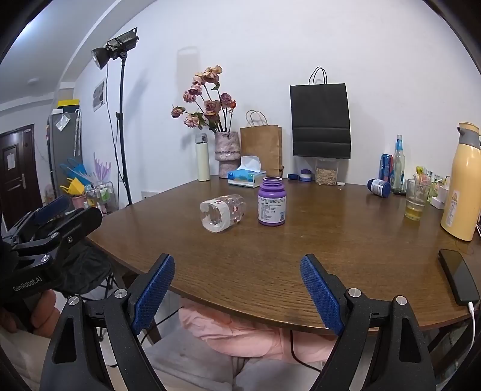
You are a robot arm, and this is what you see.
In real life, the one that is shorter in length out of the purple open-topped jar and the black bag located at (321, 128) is the purple open-topped jar.
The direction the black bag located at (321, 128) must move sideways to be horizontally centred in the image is left.
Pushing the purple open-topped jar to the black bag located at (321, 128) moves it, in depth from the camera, farther
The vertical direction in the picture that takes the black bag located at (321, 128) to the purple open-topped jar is down.
